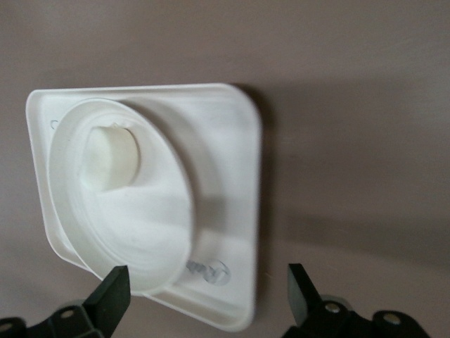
i wonder if the bun @ x=111, y=156 is wider than 40 millimeters
[A] Yes
[B] No
=> [A]
In this picture, how far from the camera is the bun @ x=111, y=156?
[A] 428 millimeters
[B] 245 millimeters
[C] 749 millimeters
=> [B]
